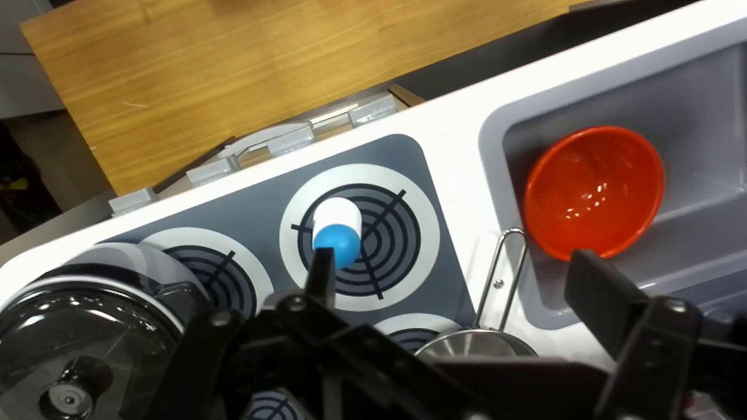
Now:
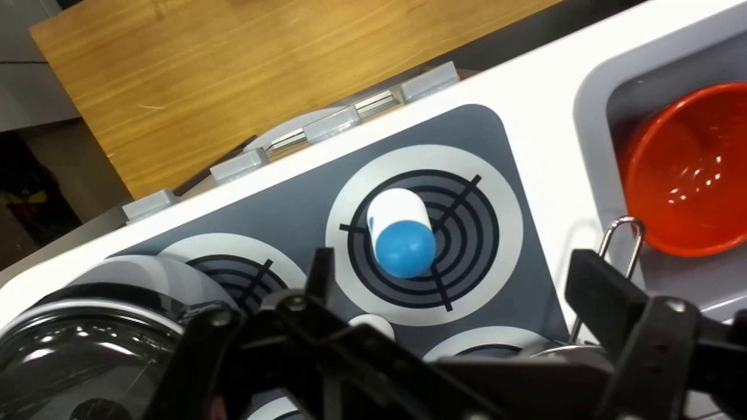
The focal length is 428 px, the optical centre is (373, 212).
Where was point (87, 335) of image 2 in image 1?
[78, 304]
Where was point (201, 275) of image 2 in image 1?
[175, 261]
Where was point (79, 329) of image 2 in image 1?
[72, 299]
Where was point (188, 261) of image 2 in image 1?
[164, 249]
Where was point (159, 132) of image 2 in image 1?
[142, 129]
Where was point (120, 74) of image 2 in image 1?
[106, 72]
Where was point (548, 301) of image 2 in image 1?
[461, 294]
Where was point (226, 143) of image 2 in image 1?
[206, 142]
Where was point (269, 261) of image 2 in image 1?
[232, 252]
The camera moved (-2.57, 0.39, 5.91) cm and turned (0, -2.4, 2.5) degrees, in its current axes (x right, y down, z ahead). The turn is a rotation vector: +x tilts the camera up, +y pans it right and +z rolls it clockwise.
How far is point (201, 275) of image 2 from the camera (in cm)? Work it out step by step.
Match in image 1: (175, 261)
Lens distortion: small
With the camera's turn undone = (175, 261) rotated by (0, 2.4, -2.5) degrees = (199, 268)
Disparity in y = 268 − 275 = -7 px, too small to triangulate
Estimated depth ≈ 25.1 cm
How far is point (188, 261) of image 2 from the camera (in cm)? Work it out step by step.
Match in image 1: (164, 249)
Lens distortion: small
With the camera's turn undone = (164, 249) rotated by (0, 2.4, -2.5) degrees = (188, 257)
Disparity in y = 257 − 261 = -4 px, too small to triangulate
Estimated depth ≈ 26.0 cm
